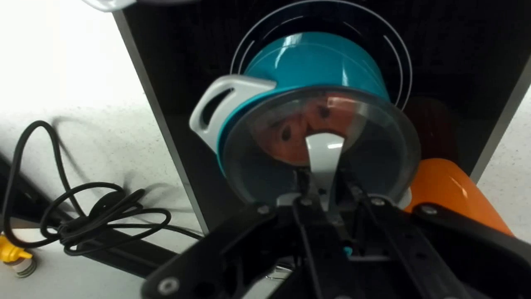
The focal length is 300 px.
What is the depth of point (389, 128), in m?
0.16
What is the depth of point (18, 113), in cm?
31.8
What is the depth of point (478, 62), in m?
0.21
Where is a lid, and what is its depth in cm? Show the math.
Position in the image: (330, 119)
Edges: (220, 148), (418, 139)
Size in the image = √((418 - 220)² + (148 - 139)²) = 198 px
Real size ≈ 11.3 cm
Distance from the camera = focal length × real size / size in the image = 300 × 11.3 / 198 = 17.1 cm
